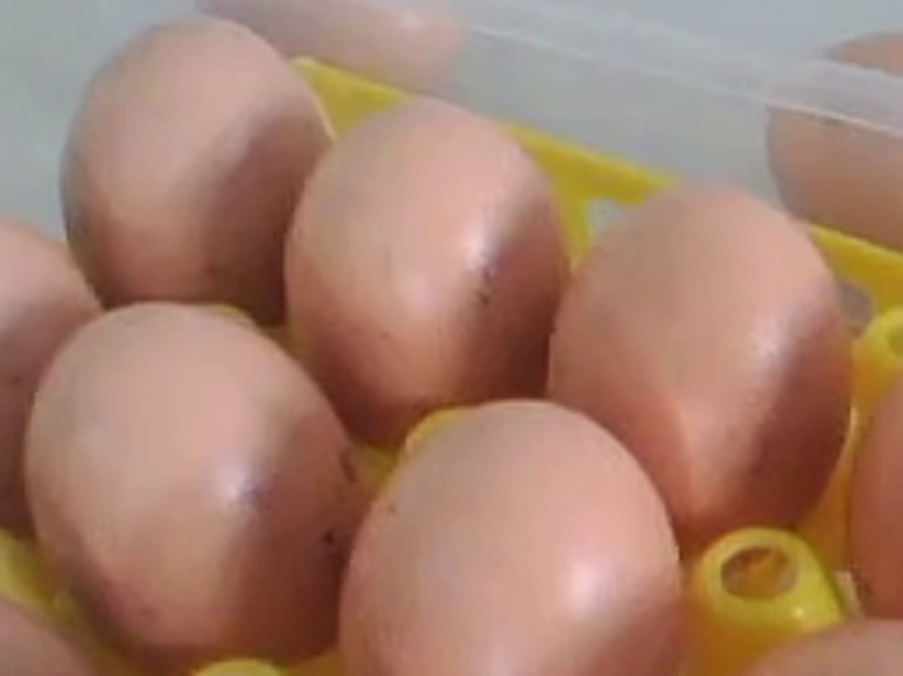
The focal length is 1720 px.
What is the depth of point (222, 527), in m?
0.212
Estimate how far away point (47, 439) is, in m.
0.214
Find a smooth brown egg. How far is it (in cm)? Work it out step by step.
Pixel: (705, 327)
Edges: (606, 235), (827, 479)
Span in pixels = sqrt((827 - 606)^2 + (479 - 235)^2) = 329 px
Real span ≈ 4.4 cm
Distance from the camera = focal length * real span / span in pixels = 1720 * 4.4 / 329 = 23.0 cm
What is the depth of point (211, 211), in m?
0.249
